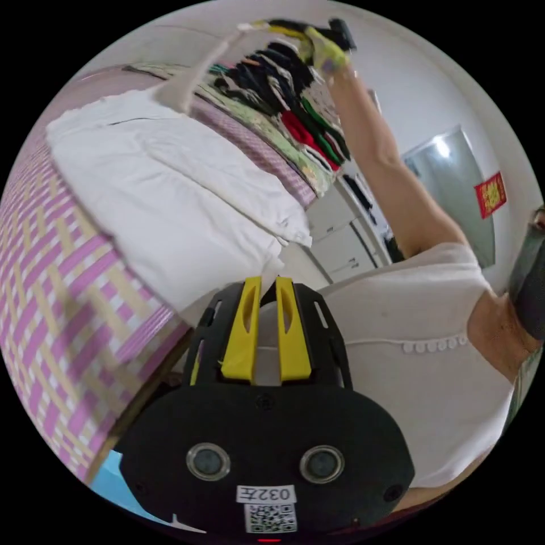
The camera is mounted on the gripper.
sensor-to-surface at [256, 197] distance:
25.8 centimeters.
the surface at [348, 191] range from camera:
119.5 centimeters.
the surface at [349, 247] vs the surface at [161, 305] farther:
The surface at [349, 247].
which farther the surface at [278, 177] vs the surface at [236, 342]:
The surface at [278, 177].
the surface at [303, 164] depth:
48.5 centimeters.
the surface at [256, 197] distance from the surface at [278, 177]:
18.5 centimeters.
